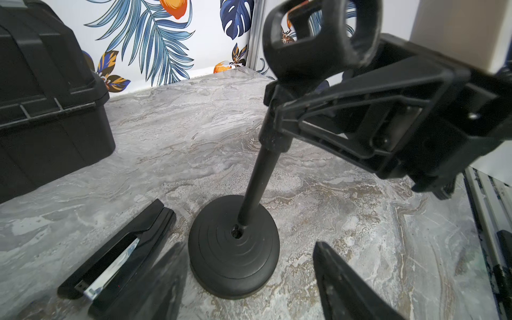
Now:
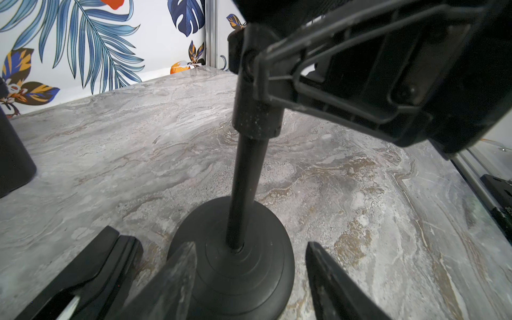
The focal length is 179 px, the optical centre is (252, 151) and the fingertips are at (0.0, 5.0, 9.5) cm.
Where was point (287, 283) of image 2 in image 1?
[269, 270]
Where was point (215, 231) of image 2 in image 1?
[225, 219]
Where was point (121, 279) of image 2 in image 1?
[162, 235]
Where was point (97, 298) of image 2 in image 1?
[148, 243]
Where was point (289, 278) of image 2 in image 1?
[271, 267]
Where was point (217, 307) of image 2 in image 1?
[217, 269]
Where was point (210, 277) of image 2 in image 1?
[216, 250]
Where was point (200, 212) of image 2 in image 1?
[218, 203]
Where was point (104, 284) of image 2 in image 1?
[153, 235]
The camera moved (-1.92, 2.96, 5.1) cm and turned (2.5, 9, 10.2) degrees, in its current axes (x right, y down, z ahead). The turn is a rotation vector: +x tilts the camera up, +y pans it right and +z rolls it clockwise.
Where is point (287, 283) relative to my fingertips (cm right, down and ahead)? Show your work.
In image 1: (269, 270)
Lens distortion: small, but non-square pixels can throw off triangulation
Depth by eye ~ 15.1 cm
Right of the camera ~ 3.0 cm
Down from the camera ~ 10.5 cm
From the fingertips = (right, down, depth) - fingertips = (3.0, 10.5, 15.1) - (0.0, 5.0, 9.5) = (3.0, 5.5, 5.6) cm
Between the fingers? no
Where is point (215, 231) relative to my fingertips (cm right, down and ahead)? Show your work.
In image 1: (225, 219)
Lens distortion: small
Corrected for the turn = (225, 219) rotated by (-2.5, -9, -10.2) degrees = (209, 237)
Parallax in x = 209 - 215 = -6 px, too small to triangulate
Depth by eye ~ 16.8 cm
Right of the camera ~ -3.5 cm
Down from the camera ~ 7.1 cm
From the fingertips = (right, down, depth) - fingertips = (-3.5, 7.1, 16.8) - (0.0, 5.0, 9.5) = (-3.5, 2.1, 7.3) cm
Between the fingers? no
